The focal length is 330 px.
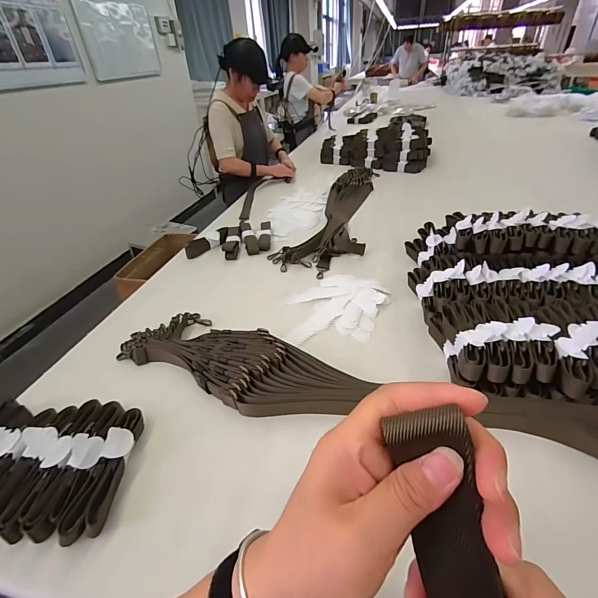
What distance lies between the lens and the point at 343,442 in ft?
0.530

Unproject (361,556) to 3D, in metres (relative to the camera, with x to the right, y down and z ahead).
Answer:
(0.026, 0.107, 0.139)

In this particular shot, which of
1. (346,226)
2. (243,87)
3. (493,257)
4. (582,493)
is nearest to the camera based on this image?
(582,493)

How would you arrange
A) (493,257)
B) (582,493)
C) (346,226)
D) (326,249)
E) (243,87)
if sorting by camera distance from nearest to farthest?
(582,493), (493,257), (326,249), (346,226), (243,87)

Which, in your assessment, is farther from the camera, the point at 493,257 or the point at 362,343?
the point at 493,257

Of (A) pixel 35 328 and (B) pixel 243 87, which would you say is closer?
(B) pixel 243 87

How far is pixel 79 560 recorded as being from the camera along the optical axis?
430 mm

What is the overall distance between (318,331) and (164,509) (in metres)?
0.434

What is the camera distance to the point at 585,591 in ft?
1.333

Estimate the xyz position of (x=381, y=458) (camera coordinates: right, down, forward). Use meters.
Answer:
(0.040, 0.077, 0.160)

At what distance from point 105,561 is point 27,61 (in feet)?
8.664

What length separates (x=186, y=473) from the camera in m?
0.511

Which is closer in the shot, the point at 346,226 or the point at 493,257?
the point at 493,257

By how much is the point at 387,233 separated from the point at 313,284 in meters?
0.391

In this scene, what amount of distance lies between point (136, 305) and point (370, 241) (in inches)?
28.90

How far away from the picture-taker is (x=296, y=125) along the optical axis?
104.26 inches

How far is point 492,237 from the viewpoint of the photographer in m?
0.834

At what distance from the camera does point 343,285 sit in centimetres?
90.6

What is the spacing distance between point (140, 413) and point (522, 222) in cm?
100.1

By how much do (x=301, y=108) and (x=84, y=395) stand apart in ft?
8.529

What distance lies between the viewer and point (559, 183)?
1.469 metres

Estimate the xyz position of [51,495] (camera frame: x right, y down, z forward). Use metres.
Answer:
(-0.339, 0.270, 0.459)

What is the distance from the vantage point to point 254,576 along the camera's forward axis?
17.8cm
